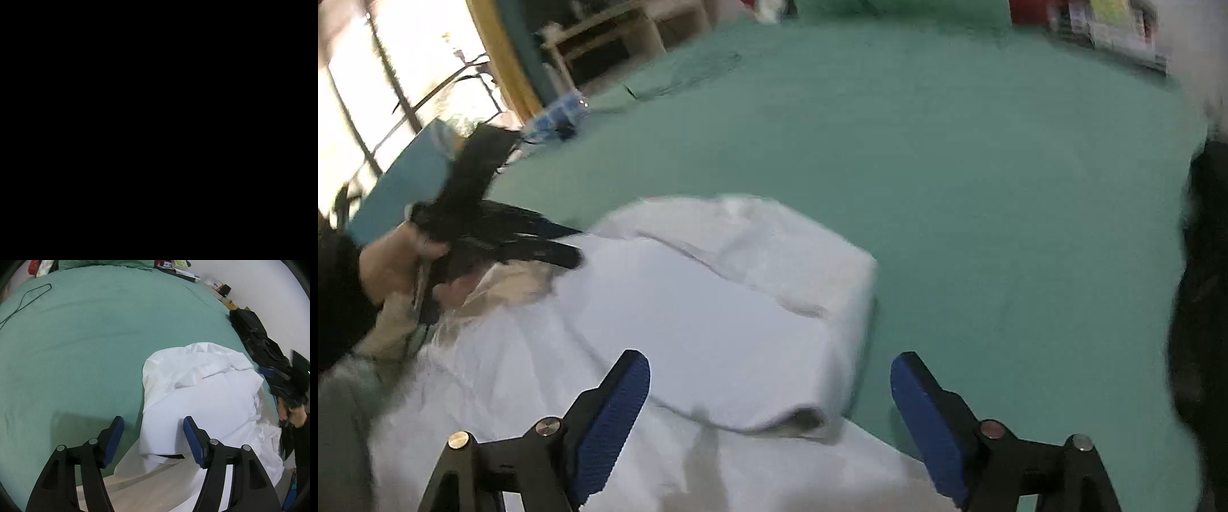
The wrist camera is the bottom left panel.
Where along the depth axis is the white garment at (203, 395), counting from the camera? Give it in cm.

14.6 centimeters

What distance separates the spot at (157, 295) from the camera? Give it in cm.

27.9 centimeters

What's the depth of the spot at (193, 403) in this frame? Give it in cm.

13.8 centimeters

Along the viewing direction, how far away is the spot at (249, 331)? Give it in cm.

34.7 centimeters

Which object has the greater depth, the spot at (146, 461) or the spot at (104, 459)?

the spot at (146, 461)

What's the depth to the spot at (109, 294)? Give it in cm.

20.9 centimeters

How far is the spot at (166, 311) from me, looking through this camera? Give it in cm.

24.0 centimeters

